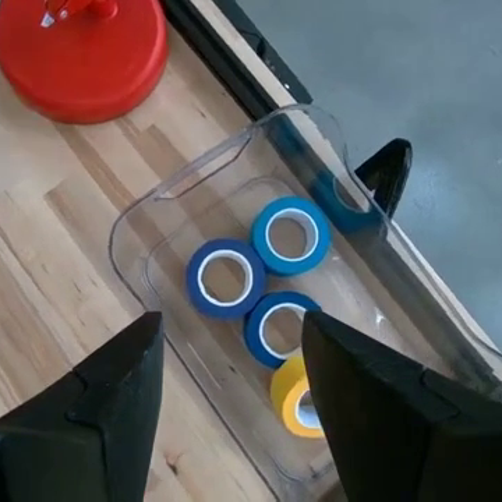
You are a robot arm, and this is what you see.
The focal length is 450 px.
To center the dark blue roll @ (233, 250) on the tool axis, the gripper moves 18 millimeters right and 66 millimeters down.
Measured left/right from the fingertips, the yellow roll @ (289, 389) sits 54 millimeters right.
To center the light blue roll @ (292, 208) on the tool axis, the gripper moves 65 millimeters right and 38 millimeters down.
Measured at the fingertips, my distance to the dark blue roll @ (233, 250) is 242 millimeters.
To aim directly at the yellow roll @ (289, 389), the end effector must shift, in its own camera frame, down.
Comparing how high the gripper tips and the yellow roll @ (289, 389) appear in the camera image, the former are higher.
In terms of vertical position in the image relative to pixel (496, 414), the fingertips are further up.
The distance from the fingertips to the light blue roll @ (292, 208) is 263 millimeters.
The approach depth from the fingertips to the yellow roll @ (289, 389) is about 166 millimeters.
